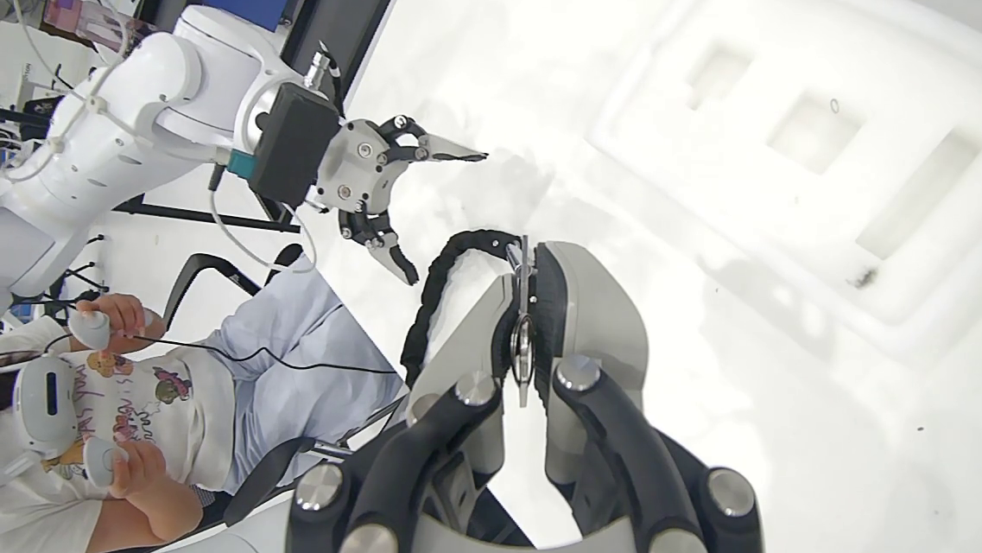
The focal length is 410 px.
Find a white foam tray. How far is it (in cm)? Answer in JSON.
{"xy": [865, 143], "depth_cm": 29.0}
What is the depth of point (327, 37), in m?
1.078
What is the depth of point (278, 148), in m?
0.240
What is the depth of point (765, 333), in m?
0.345
